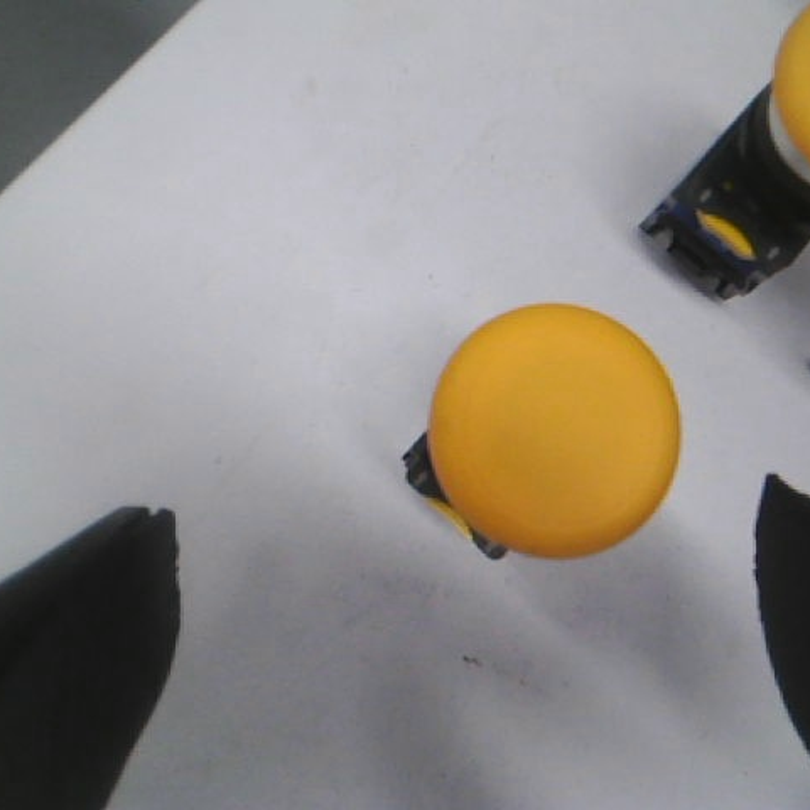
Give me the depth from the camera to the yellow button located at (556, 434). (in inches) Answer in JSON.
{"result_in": 4.8}

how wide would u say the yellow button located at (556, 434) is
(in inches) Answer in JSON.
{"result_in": 1.5}

